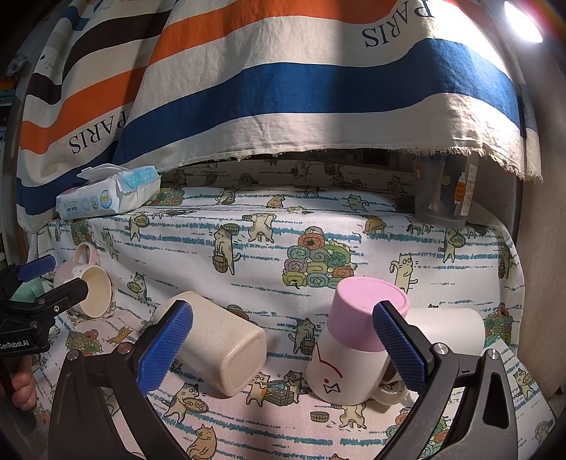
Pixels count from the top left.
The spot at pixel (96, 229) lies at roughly 24.7 centimetres from the camera.
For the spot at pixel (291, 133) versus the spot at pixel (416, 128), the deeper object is the spot at pixel (291, 133).
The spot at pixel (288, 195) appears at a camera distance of 29.9 centimetres.
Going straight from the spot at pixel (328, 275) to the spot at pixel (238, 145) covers 17.5 centimetres.
